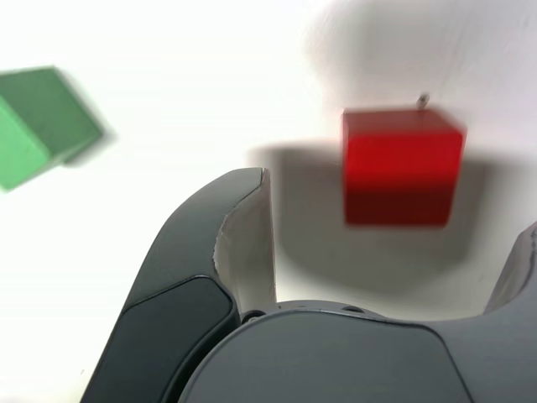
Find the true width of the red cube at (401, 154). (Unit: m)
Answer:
about 0.04 meters
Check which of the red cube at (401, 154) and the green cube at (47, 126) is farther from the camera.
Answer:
the green cube
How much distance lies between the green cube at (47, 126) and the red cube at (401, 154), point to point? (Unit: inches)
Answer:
about 6 inches
